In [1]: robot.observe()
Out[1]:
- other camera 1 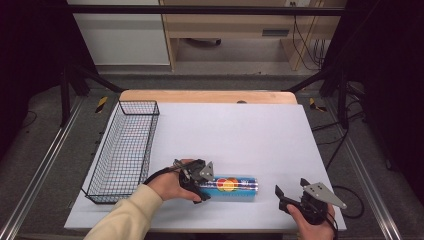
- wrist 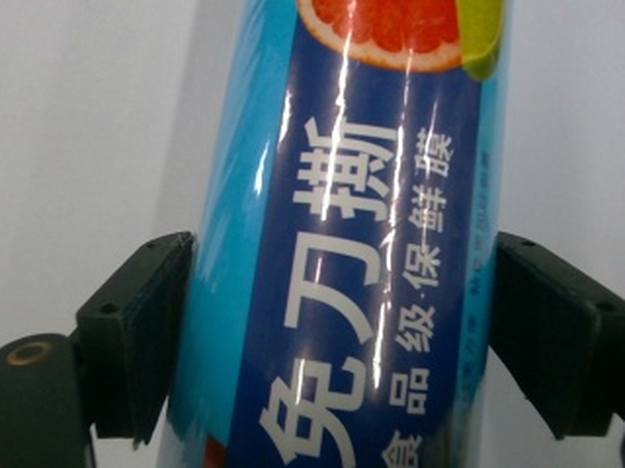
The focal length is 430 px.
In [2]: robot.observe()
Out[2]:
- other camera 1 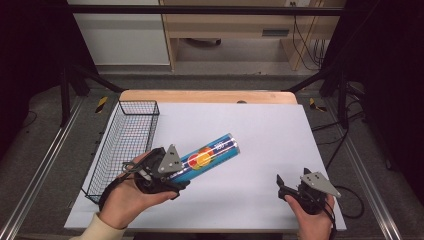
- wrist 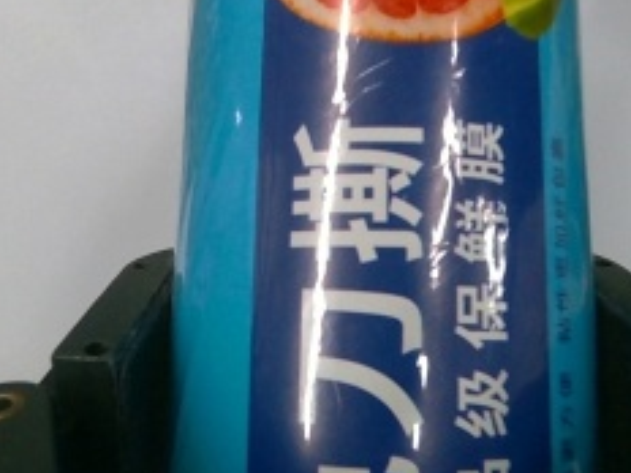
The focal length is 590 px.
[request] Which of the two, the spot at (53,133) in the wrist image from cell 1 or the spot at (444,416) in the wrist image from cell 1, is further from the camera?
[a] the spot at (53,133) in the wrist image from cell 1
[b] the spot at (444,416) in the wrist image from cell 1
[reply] [a]
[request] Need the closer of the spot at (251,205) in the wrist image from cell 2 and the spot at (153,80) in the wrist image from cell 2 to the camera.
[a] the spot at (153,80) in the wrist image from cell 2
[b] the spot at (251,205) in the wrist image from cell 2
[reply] [b]
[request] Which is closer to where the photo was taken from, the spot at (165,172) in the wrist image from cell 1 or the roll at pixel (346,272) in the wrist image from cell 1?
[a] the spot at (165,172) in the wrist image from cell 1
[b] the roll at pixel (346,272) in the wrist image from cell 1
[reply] [b]
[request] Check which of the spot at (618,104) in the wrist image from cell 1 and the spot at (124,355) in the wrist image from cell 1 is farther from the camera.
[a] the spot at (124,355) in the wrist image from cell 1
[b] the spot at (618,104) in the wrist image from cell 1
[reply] [b]
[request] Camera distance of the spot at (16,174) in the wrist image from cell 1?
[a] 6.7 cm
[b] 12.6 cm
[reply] [b]
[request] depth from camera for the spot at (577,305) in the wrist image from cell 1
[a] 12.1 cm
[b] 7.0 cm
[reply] [b]
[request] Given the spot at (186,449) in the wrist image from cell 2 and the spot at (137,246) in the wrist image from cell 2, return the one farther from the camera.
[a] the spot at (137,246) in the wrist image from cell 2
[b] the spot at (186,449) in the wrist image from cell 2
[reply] [a]
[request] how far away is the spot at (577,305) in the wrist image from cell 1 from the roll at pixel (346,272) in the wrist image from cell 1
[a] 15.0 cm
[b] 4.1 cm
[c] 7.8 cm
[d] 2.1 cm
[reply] [b]
